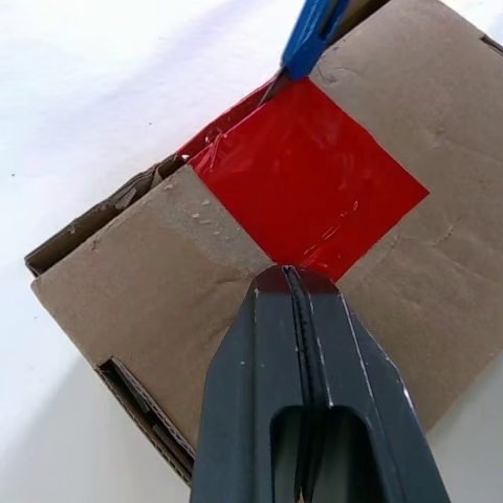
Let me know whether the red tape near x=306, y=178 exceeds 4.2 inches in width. no
